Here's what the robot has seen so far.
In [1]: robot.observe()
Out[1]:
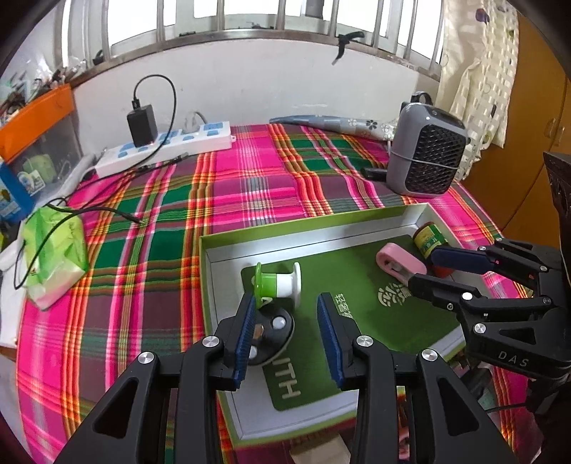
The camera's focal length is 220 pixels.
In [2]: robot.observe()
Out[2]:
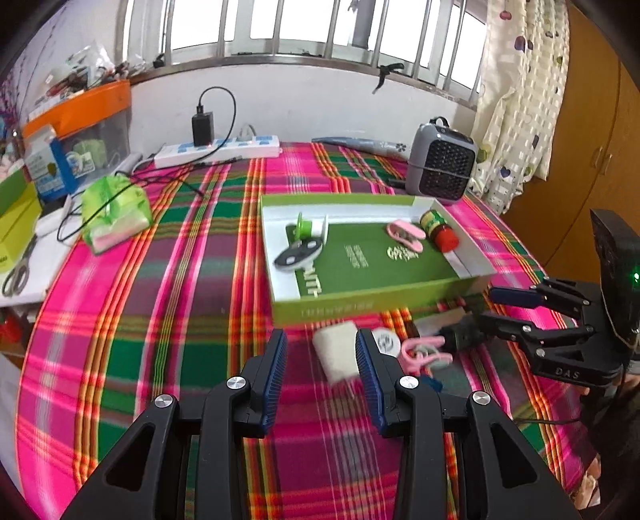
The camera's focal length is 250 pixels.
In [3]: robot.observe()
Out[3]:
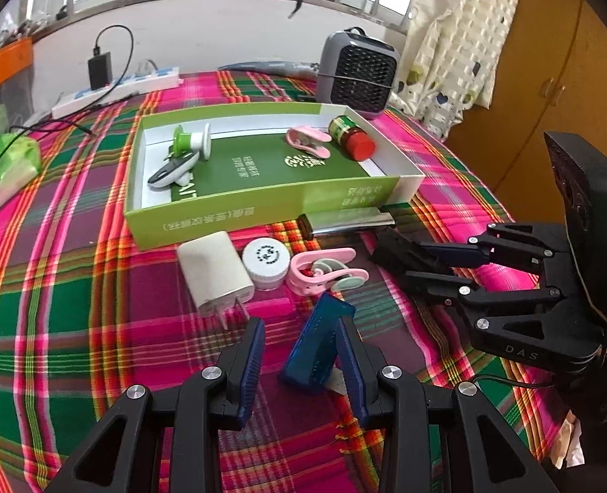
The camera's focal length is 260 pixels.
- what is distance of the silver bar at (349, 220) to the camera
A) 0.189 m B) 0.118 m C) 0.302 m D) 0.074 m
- A
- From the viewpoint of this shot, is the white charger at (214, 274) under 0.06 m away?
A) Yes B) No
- B
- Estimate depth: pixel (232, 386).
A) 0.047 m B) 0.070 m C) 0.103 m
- B
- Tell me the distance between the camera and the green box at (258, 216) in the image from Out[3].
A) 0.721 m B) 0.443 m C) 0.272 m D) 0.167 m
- D
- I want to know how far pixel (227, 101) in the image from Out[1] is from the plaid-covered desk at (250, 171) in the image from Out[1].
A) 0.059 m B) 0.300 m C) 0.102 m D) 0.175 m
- B
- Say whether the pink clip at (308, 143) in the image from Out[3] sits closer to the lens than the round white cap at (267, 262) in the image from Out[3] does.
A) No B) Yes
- A
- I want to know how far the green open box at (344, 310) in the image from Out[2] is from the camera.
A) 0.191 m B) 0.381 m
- A
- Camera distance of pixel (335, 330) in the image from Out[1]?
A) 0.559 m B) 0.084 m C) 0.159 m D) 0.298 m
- B
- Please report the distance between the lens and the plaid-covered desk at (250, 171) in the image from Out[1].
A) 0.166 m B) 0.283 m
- B
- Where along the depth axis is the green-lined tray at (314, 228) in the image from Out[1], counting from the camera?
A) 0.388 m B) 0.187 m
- B
